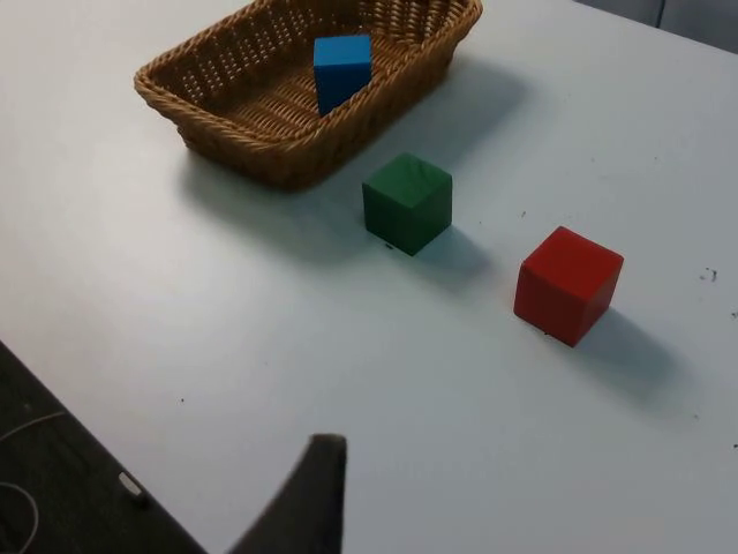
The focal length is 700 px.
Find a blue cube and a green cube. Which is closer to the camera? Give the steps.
Blue cube: pixel (341, 58), depth ≈ 61.3 cm
Green cube: pixel (408, 193), depth ≈ 51.4 cm
Comparison: 51.4 < 61.3
Closer to the camera: green cube
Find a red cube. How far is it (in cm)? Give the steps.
Pixel: (567, 279)
Endpoints: (543, 329), (587, 239)
Size in pixels = √((587 − 543)² + (329 − 239)²) = 100 px
True size ≈ 6.7 cm
Distance = focal length × true size ÷ size in pixels = 700 × 6.7 ÷ 100 = 46.9 cm
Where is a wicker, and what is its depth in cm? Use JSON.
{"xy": [234, 87], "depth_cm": 67.9}
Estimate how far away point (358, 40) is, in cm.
63.1
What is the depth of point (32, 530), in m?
1.258
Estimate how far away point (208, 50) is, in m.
0.650
